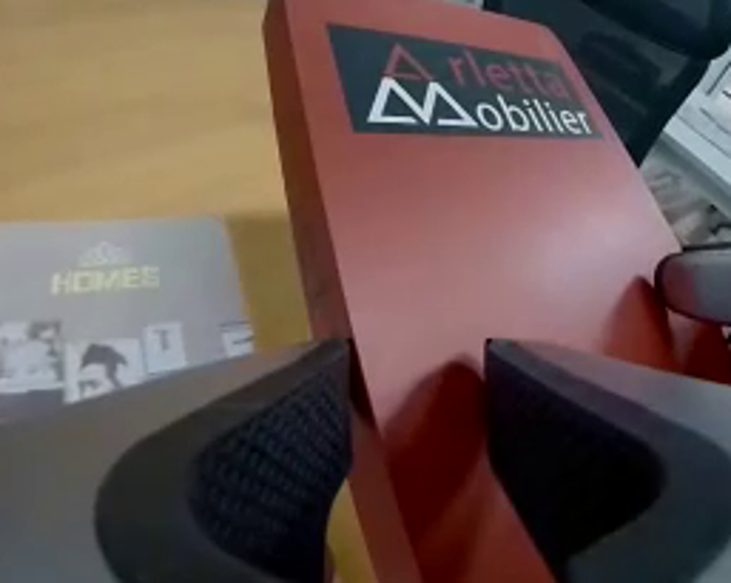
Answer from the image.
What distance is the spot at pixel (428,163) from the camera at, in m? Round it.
~0.12 metres

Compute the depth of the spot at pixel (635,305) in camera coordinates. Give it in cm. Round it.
~14 centimetres

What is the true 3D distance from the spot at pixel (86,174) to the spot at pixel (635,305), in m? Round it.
~0.39 metres

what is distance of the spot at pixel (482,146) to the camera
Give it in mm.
~130 millimetres

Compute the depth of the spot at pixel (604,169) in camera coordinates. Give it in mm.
~147 millimetres

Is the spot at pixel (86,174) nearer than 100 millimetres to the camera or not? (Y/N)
N

